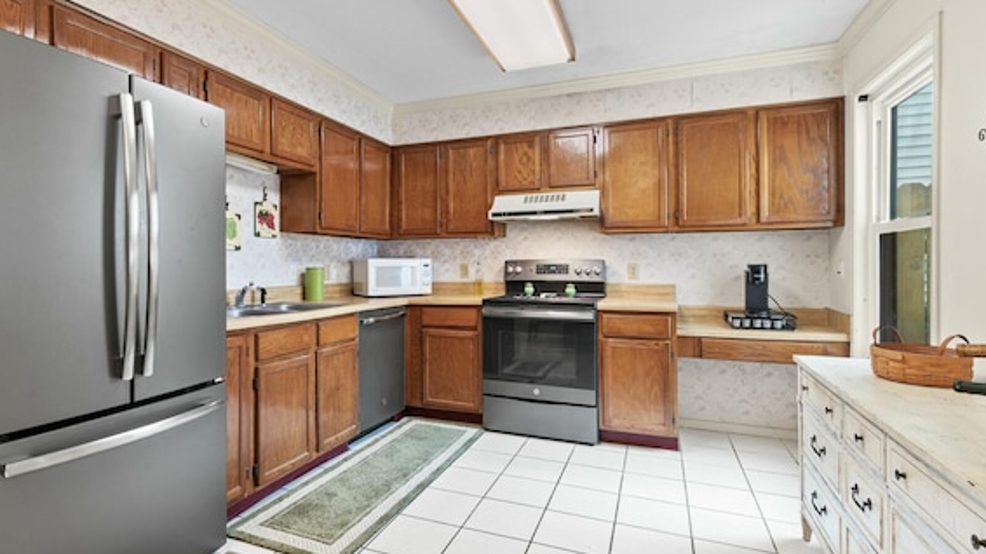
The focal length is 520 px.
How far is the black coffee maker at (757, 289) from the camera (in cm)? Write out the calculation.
Opposite edges: (757, 263), (757, 315)
True span ≈ 34.7 cm
Span in pixels = 315 − 263 = 52 px
Depth = focal length × true span ÷ span in pixels = 520 × 34.7 ÷ 52 = 347.0 cm
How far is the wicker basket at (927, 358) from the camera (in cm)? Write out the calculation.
Opposite edges: (869, 353), (973, 363)
True span ≈ 33.2 cm
Span in pixels = √((973 − 869)² + (363 − 353)²) = 104 px
Depth = focal length × true span ÷ span in pixels = 520 × 33.2 ÷ 104 = 166.0 cm
